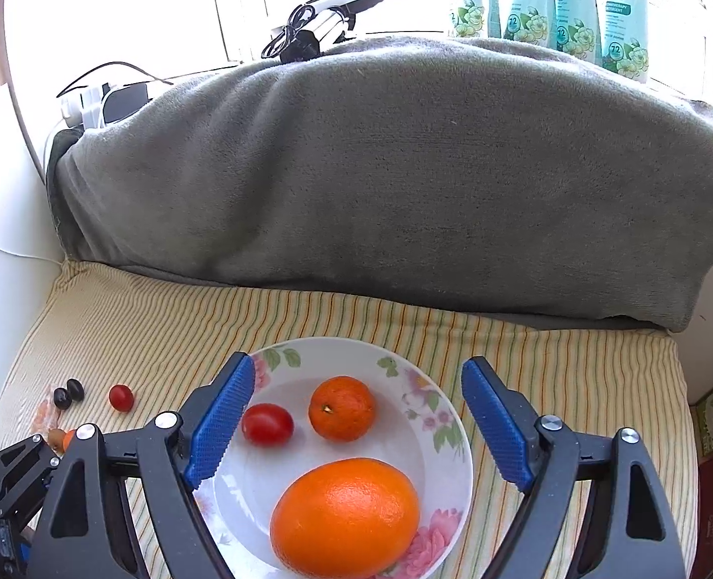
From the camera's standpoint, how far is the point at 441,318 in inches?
8.82

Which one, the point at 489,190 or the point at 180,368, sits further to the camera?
the point at 180,368

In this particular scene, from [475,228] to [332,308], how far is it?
0.410ft

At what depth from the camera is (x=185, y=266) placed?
0.959 feet

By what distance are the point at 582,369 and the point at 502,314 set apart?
8.0cm

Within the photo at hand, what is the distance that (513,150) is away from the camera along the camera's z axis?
0.139 metres

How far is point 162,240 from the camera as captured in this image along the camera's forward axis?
26.3 cm

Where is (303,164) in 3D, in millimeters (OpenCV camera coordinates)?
(-33, -78, 179)

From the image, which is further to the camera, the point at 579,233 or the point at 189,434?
the point at 579,233

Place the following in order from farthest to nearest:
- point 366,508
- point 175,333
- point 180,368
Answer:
point 175,333 → point 180,368 → point 366,508

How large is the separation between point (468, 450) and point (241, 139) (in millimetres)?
225

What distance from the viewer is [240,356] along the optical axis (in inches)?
4.18

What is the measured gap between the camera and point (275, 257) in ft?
0.817

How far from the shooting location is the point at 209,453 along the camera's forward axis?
0.069 metres

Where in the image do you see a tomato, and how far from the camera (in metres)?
(268, 424), 0.167 metres

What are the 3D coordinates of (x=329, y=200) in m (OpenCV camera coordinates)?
(-0.018, -0.058, 0.196)

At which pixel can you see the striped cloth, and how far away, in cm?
(153,330), 26.7 cm

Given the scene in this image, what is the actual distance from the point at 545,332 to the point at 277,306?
0.711 ft

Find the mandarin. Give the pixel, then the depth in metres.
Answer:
(342, 408), 0.163 metres

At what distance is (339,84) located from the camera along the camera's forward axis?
0.460ft

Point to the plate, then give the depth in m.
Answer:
[448, 466], 0.142 m
